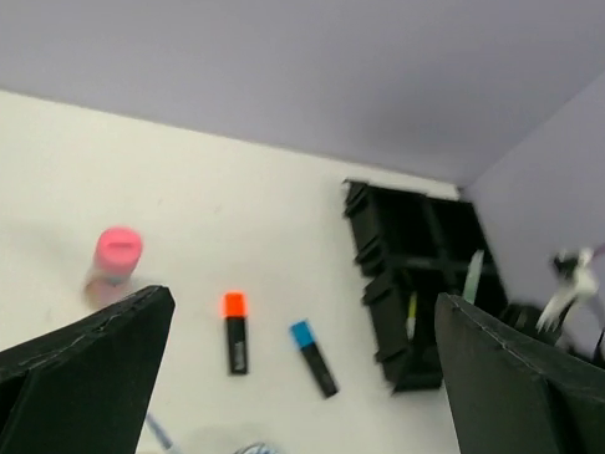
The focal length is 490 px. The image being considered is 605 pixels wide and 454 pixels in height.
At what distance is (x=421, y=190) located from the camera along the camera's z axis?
3.146 ft

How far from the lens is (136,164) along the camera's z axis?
68.8cm

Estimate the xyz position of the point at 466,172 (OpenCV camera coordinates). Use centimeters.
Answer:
(33.6, -11.2, 99.4)

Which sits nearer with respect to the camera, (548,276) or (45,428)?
(45,428)

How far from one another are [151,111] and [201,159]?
99mm

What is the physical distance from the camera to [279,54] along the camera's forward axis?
67.9 centimetres

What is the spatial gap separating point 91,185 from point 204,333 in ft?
0.794

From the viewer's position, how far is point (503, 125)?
0.880 m

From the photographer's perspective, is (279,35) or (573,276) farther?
(279,35)

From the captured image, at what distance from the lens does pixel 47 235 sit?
0.580m

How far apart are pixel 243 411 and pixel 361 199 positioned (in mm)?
369

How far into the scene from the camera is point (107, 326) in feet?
0.362

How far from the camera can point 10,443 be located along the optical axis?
0.248ft

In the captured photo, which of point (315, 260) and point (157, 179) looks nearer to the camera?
point (157, 179)

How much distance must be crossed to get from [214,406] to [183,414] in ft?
0.121

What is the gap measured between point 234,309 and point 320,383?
0.147 m

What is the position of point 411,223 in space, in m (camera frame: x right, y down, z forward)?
(0.185, -0.006, 0.823)

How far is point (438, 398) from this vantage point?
70.7 cm

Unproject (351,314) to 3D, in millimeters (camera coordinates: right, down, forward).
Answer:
(73, 129, 718)

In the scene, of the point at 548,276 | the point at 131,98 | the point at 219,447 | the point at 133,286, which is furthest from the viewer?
the point at 548,276

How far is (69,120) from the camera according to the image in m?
0.678

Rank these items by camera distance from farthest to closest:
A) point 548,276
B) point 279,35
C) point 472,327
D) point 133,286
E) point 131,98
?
point 548,276 > point 131,98 > point 279,35 > point 133,286 > point 472,327
